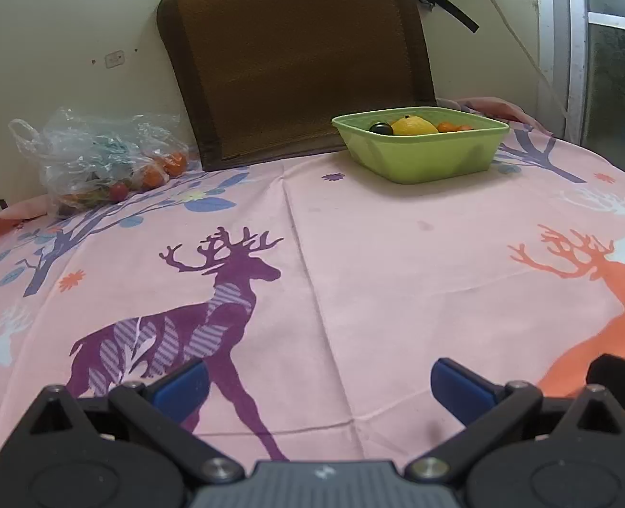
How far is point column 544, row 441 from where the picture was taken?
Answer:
0.054m
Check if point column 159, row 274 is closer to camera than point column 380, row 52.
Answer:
yes
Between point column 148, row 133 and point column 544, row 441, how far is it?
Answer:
0.581m
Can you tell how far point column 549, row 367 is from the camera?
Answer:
0.153m
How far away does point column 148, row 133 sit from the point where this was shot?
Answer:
0.493m
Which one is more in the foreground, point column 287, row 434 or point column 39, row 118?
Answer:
point column 287, row 434
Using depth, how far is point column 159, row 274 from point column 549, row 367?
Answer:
0.279m
